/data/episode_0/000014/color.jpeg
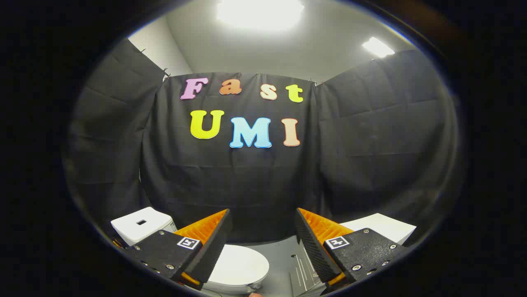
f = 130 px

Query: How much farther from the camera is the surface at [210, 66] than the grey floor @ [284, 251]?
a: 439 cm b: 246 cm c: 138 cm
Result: c
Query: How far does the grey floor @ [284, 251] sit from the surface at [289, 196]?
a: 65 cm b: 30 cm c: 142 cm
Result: a
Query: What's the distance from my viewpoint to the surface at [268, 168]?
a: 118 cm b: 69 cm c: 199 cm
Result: a
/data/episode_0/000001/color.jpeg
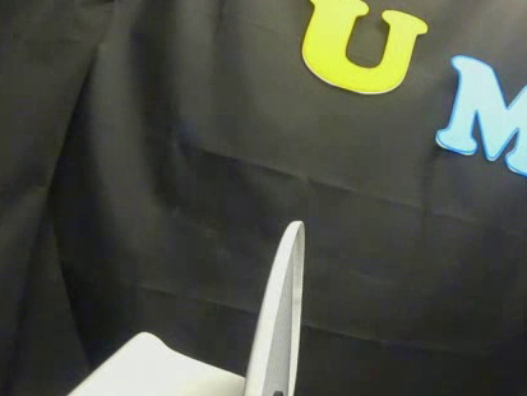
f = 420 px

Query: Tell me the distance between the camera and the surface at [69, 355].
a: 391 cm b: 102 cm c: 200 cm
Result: b
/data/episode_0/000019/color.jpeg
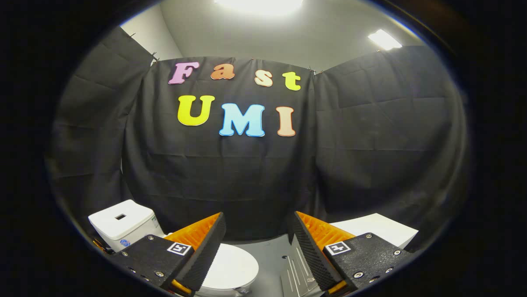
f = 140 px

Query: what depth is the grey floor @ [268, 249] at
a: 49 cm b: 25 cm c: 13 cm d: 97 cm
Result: d
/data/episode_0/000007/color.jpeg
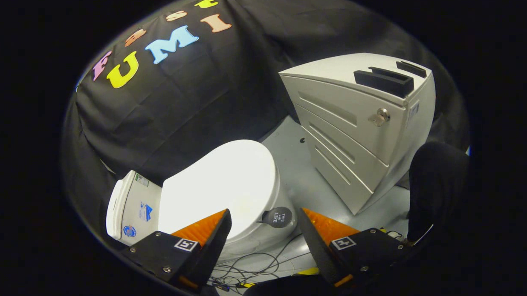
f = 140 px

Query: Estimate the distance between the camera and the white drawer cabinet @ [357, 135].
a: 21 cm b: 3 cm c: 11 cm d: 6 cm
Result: a
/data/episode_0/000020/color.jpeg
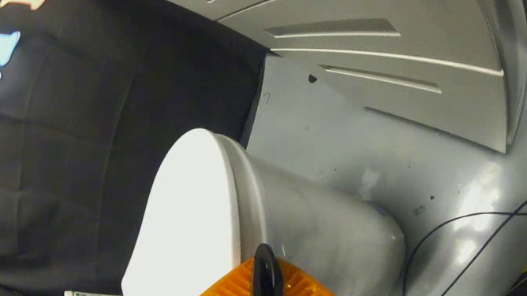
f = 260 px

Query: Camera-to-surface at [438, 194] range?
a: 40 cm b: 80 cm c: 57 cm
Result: a
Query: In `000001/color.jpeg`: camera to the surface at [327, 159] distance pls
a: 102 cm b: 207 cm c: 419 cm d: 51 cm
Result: a
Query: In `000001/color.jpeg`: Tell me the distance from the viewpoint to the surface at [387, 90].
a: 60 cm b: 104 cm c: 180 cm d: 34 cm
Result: b
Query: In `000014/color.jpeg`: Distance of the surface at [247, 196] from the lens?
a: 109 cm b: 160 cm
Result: a
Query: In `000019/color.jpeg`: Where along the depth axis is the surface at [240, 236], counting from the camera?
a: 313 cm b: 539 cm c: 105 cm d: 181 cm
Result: c
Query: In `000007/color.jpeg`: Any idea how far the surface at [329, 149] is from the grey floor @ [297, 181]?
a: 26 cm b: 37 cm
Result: b
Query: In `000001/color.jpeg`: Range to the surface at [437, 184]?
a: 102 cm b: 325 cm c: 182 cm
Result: a
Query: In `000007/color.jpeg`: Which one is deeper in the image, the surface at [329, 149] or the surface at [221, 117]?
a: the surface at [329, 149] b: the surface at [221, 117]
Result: b
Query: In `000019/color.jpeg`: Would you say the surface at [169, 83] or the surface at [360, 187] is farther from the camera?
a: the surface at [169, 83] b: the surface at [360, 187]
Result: a
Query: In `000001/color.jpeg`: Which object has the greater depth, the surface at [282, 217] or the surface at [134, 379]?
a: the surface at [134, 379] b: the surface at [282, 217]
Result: b
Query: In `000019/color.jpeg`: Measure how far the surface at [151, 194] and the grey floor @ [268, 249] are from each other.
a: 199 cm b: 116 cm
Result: b
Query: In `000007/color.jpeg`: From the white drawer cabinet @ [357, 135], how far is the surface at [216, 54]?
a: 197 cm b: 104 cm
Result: b
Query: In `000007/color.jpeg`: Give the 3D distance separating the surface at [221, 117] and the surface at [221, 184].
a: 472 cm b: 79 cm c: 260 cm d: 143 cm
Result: b
